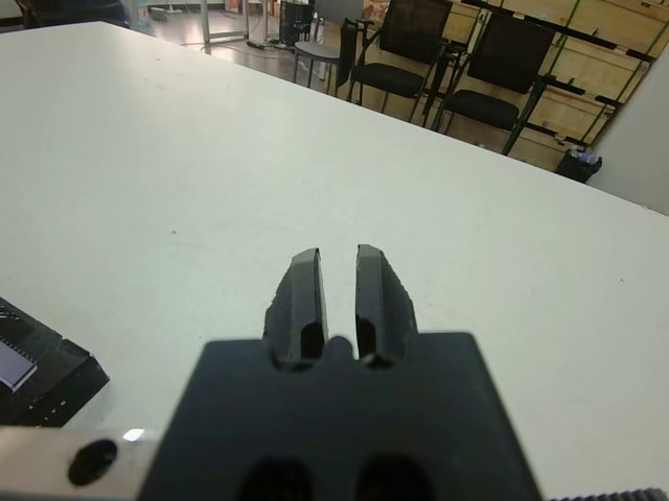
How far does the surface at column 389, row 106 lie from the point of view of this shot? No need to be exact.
2452 mm
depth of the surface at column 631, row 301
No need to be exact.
287 mm
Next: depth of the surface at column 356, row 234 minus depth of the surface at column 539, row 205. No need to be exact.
-102 mm
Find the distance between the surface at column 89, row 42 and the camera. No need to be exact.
551 mm
